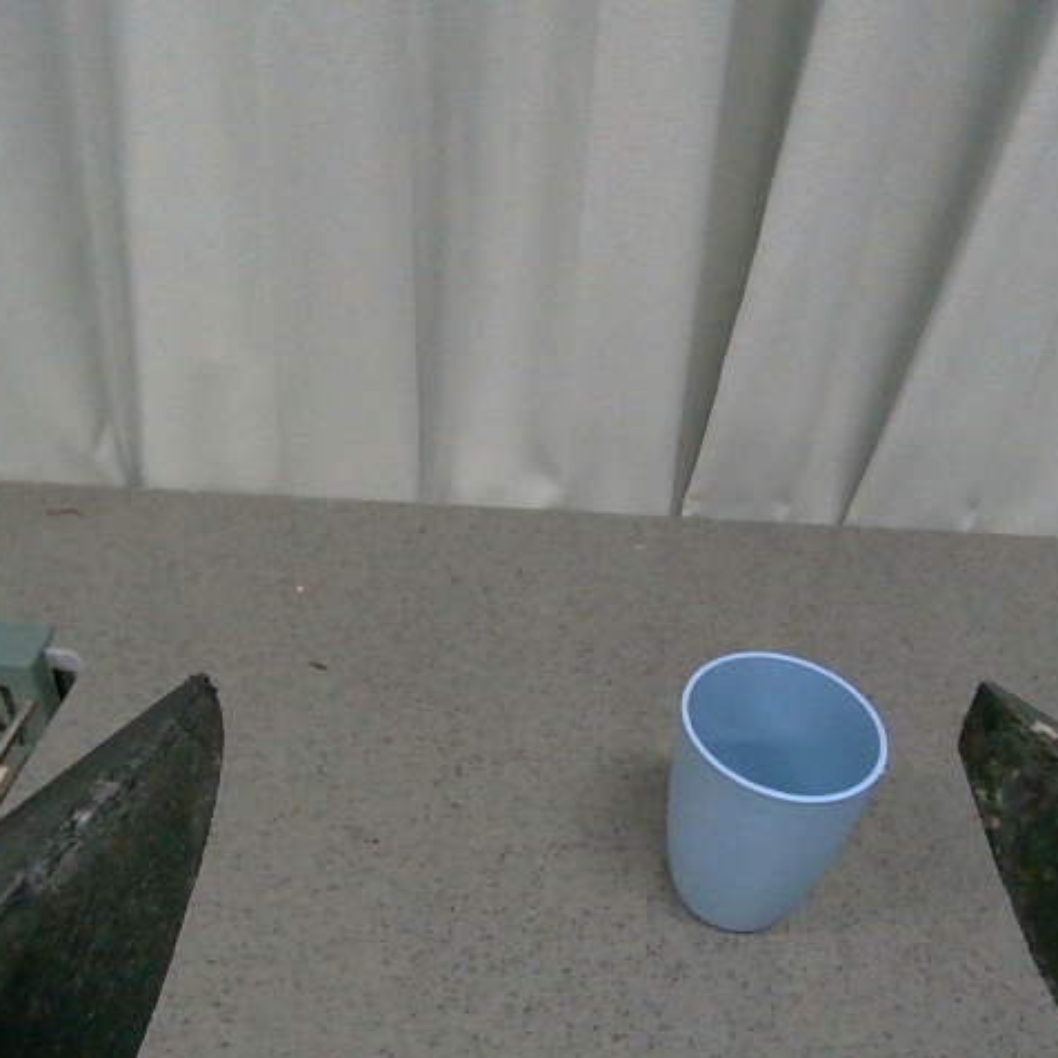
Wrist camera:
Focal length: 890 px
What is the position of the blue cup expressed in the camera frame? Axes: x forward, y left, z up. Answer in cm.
(39.4, -12.5, -9.0)

